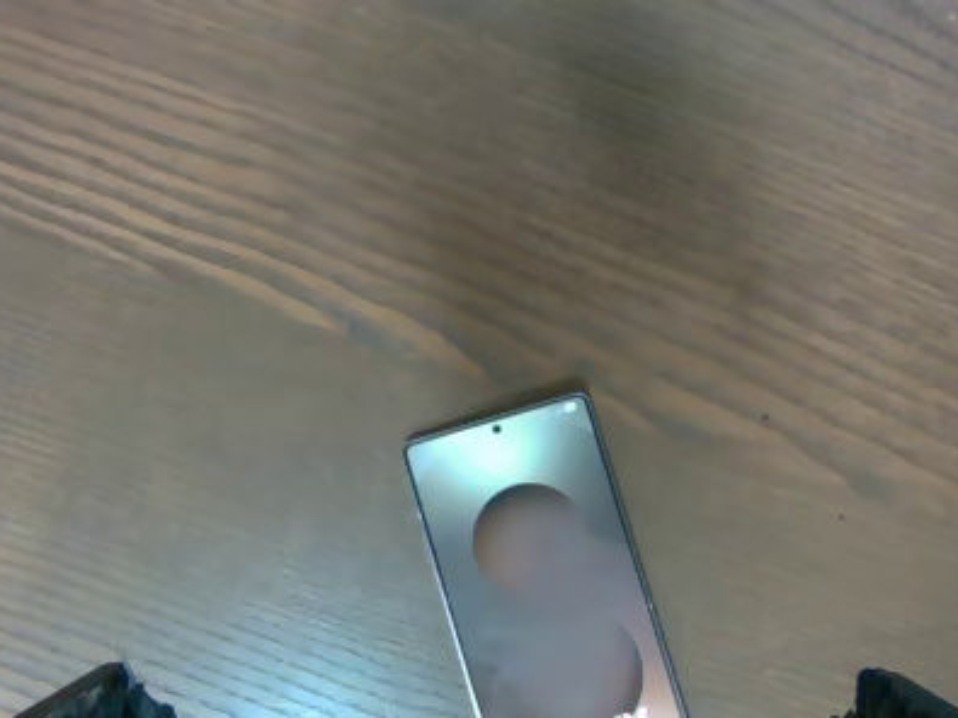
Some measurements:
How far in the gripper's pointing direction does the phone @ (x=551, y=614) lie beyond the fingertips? The along-axis distance from the fingertips to the phone @ (x=551, y=614) works out to 7.0 inches.
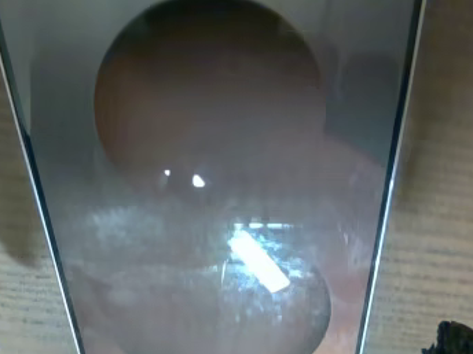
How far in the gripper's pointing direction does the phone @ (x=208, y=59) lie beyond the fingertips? The along-axis distance from the fingertips to the phone @ (x=208, y=59) works out to 0.8 inches.
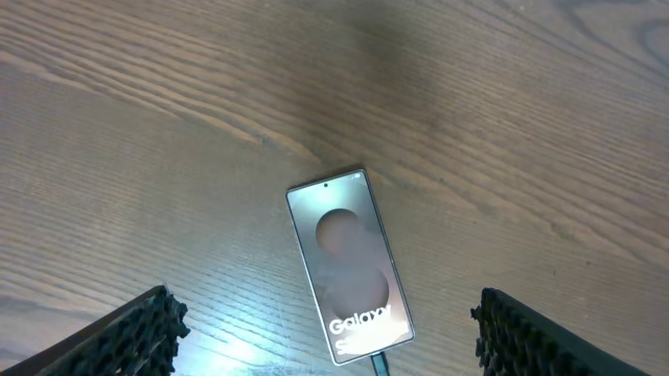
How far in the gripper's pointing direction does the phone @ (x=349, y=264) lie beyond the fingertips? The along-axis distance from the fingertips to the phone @ (x=349, y=264) works out to 7.0 inches.
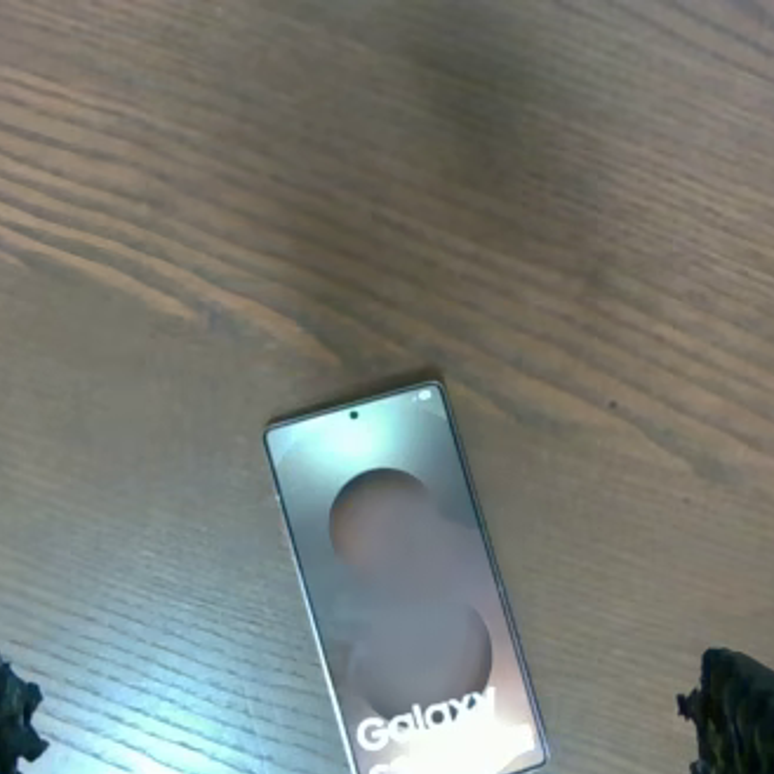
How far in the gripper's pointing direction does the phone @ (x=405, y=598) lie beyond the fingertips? The along-axis distance from the fingertips to the phone @ (x=405, y=598) works out to 7.0 inches.
